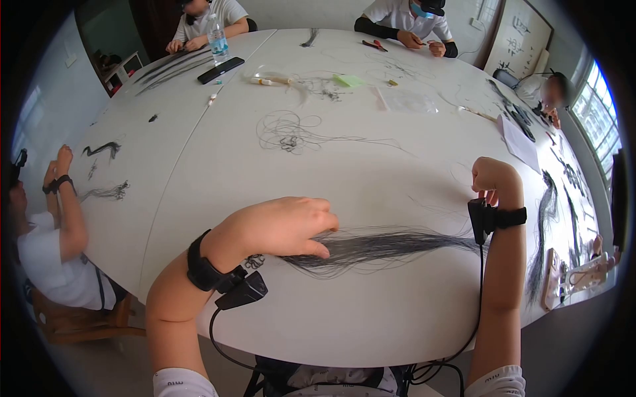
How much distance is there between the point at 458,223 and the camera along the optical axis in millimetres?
297

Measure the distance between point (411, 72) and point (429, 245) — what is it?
23.67 inches

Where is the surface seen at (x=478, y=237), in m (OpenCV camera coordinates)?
(0.253, 0.061, 0.241)

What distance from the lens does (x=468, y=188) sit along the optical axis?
1.075ft

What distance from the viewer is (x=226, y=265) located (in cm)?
18.1

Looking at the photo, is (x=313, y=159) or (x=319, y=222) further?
(x=313, y=159)

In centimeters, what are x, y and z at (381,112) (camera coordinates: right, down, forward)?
(14.4, -19.5, 41.0)

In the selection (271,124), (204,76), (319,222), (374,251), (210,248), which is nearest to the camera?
(210,248)

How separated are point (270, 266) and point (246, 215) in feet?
0.375

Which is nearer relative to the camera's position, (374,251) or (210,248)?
(210,248)

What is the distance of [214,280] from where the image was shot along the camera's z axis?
0.179m

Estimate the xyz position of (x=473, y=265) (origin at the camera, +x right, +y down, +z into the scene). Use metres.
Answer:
(0.260, 0.110, 0.251)

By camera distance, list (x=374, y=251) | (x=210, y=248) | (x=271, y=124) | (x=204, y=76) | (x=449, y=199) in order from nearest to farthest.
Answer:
(x=210, y=248) < (x=374, y=251) < (x=449, y=199) < (x=271, y=124) < (x=204, y=76)

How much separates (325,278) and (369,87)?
1.498 feet

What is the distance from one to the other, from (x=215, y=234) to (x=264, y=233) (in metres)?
0.054

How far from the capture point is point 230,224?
18.8 centimetres

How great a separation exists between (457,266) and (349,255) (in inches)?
7.27

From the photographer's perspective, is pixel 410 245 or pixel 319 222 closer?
pixel 319 222

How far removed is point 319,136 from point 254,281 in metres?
0.281

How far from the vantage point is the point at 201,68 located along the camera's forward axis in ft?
1.811

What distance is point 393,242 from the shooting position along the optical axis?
0.941ft

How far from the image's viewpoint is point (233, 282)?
0.200m

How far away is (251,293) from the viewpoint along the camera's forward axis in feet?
0.654
